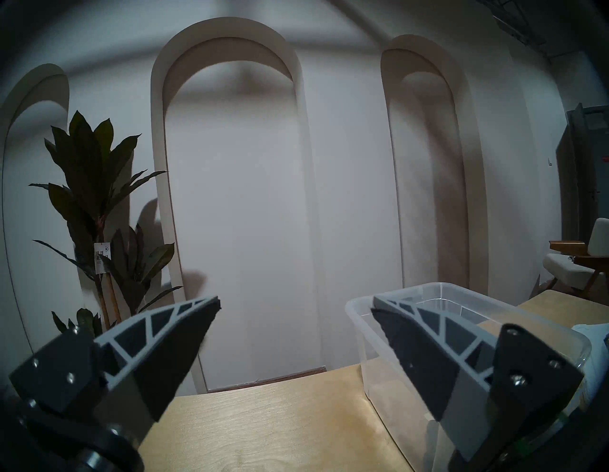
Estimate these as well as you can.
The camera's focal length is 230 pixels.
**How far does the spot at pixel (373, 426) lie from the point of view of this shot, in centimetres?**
29.7 cm from the camera.

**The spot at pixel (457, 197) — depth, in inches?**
66.1 in, roughly.

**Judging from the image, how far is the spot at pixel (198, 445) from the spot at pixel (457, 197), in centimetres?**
Close to 204.5 cm.

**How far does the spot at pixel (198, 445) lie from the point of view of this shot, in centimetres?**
Maybe 27.9 cm.

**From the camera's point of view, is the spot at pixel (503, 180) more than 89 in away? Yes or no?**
no

